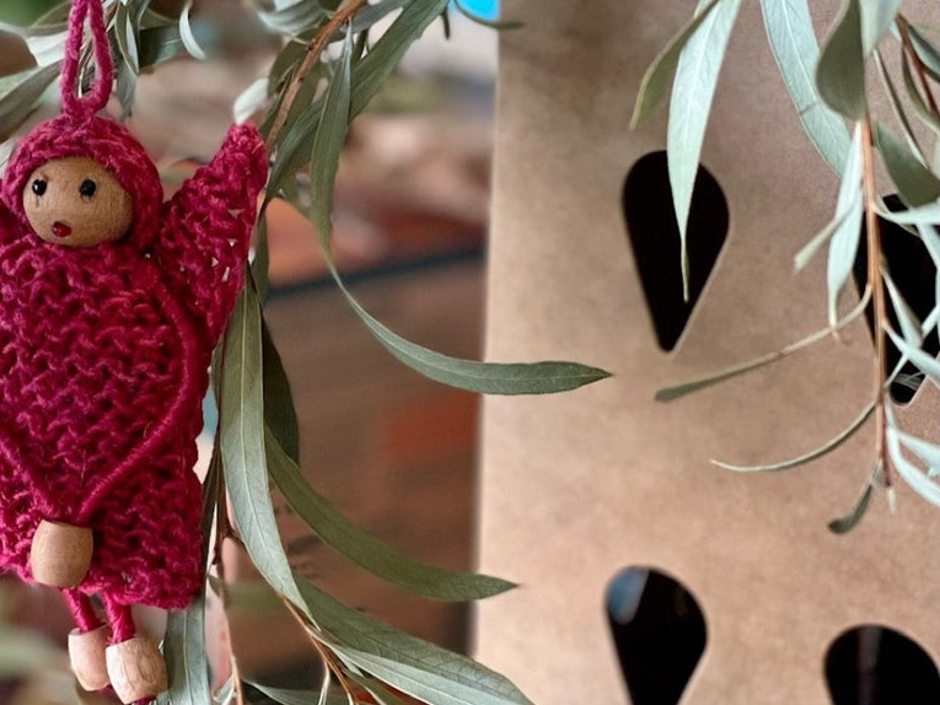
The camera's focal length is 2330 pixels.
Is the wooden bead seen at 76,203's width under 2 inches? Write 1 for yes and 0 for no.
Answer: 1
